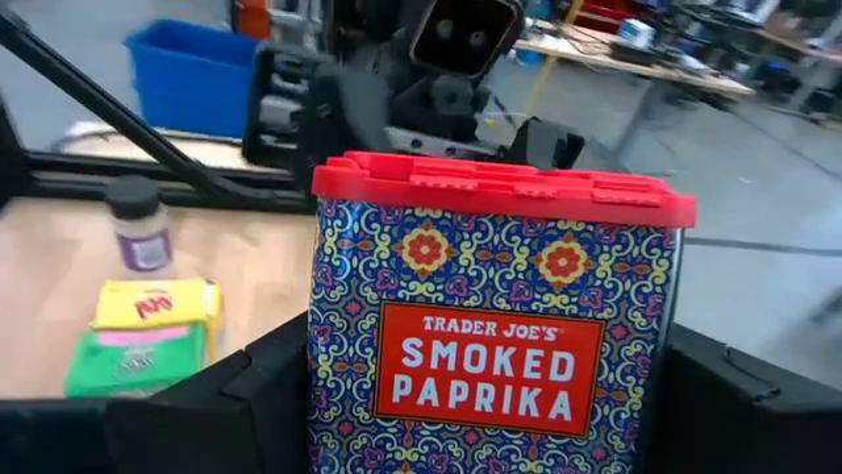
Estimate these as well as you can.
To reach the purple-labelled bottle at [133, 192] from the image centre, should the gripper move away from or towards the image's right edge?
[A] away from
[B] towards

A

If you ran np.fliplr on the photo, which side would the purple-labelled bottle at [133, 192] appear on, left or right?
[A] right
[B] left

A

